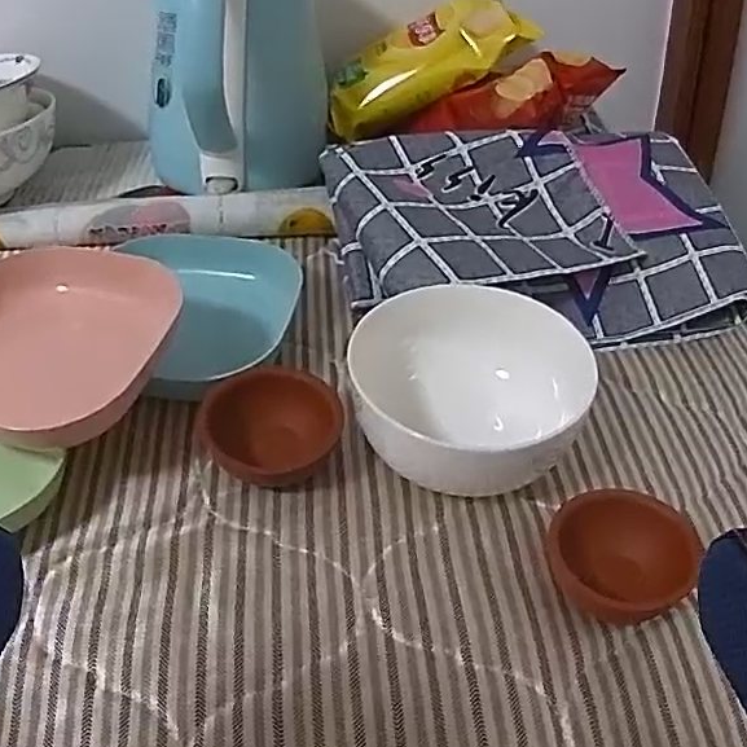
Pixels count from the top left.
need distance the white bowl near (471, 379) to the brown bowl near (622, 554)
12.6 centimeters.
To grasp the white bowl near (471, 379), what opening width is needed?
11.8 centimeters.
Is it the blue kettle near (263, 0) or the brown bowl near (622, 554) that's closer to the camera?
The brown bowl.
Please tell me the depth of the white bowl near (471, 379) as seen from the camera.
42.2 centimeters.
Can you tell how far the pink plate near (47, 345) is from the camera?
42.0 centimeters.
